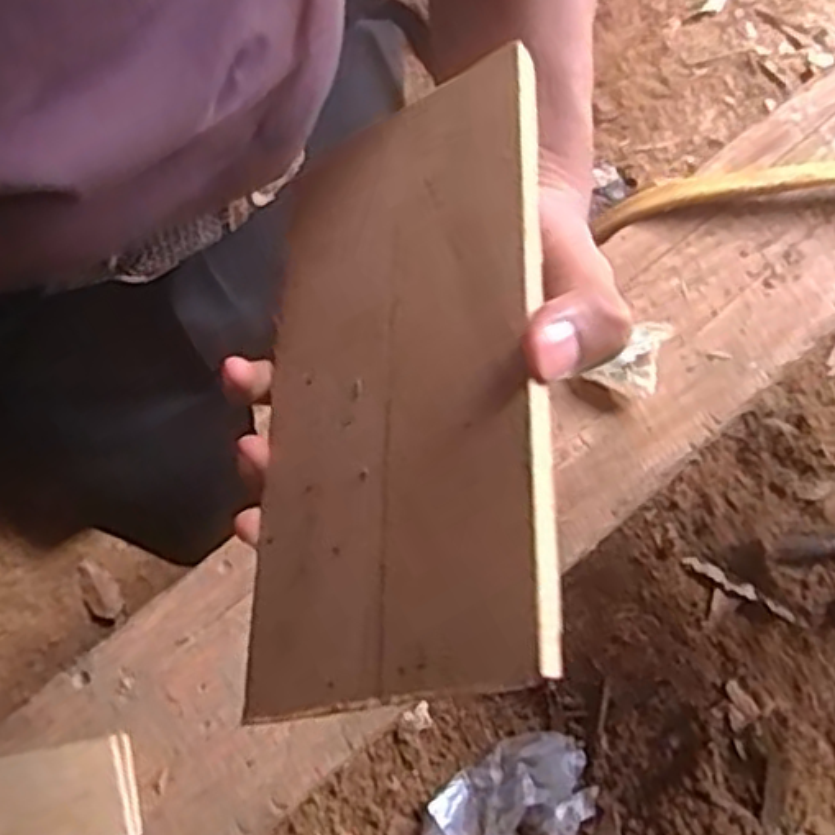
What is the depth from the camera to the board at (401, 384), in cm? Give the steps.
Edges: (503, 46), (503, 693)
Real size across the line of sight ≈ 21.2 cm
Size in pixels = 693 − 46 = 647 px
Focal length ≈ 990 px
Depth = focal length × real size / size in pixels = 990 × 21.2 / 647 = 32.4 cm
